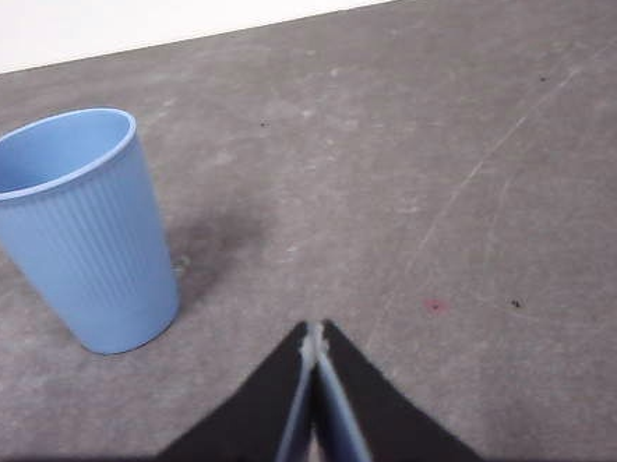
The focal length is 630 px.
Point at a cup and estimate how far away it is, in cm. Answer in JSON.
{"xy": [60, 189], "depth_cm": 26.1}
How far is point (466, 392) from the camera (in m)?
0.259
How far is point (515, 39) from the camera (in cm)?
54.9
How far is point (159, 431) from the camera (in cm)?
27.7
